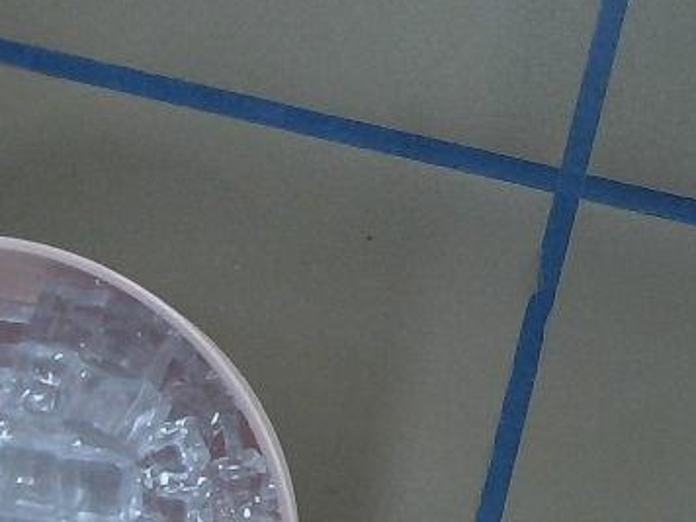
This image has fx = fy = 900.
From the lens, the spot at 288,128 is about 14.4 inches away.
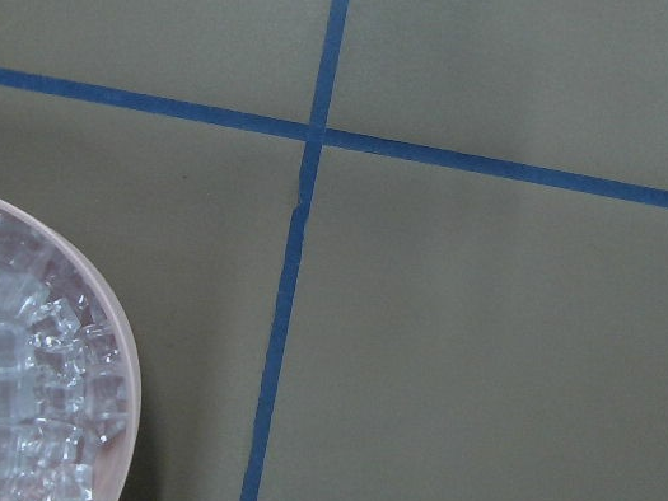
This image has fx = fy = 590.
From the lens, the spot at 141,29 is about 13.6 inches away.
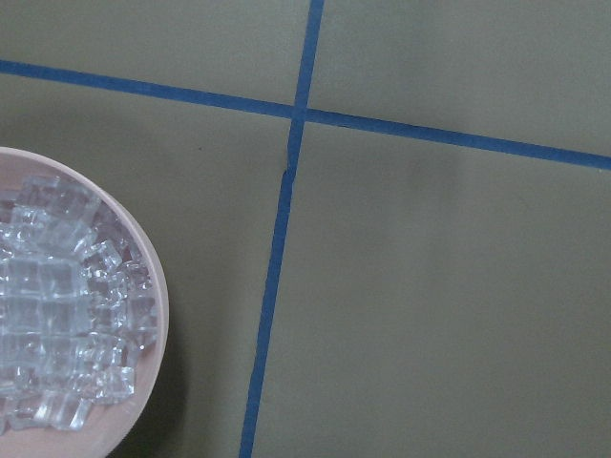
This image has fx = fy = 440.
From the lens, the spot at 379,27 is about 13.5 inches away.
